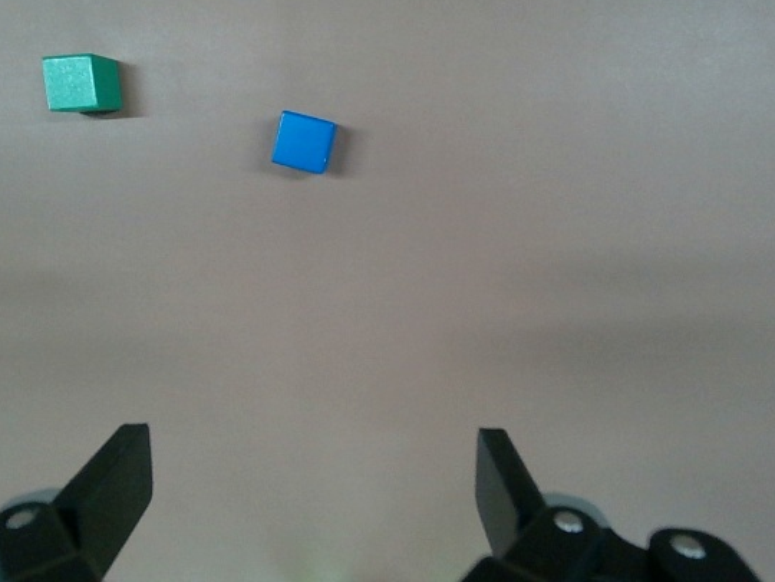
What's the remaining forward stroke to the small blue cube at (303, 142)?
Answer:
roughly 36 cm
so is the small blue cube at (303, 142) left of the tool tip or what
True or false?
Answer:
true
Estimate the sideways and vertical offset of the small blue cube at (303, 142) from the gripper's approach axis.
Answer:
left 3 cm / up 11 cm
